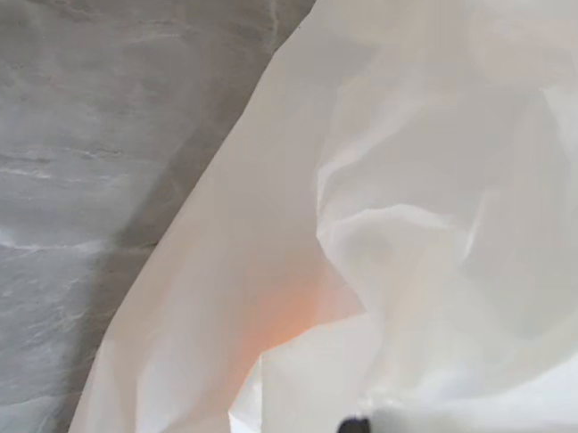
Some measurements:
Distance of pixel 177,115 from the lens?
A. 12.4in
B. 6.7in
A. 12.4in
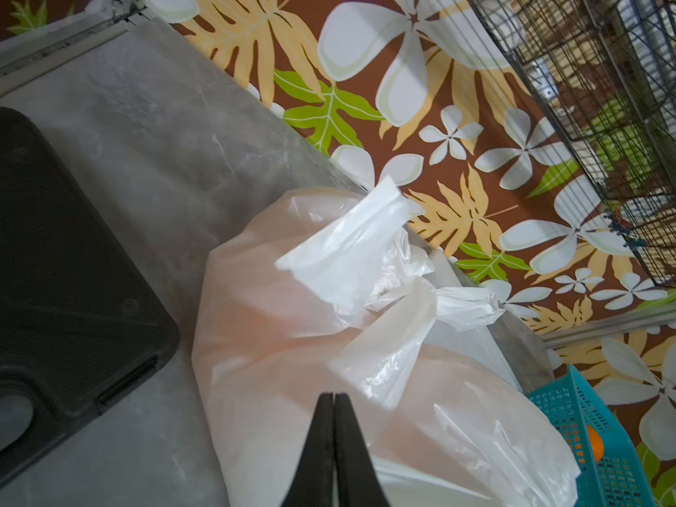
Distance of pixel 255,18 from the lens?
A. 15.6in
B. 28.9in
A. 15.6in
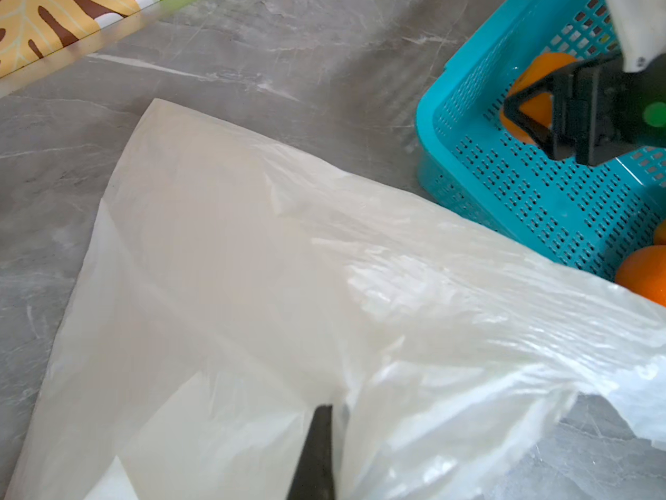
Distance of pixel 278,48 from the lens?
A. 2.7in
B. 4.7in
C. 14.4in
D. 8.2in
C. 14.4in
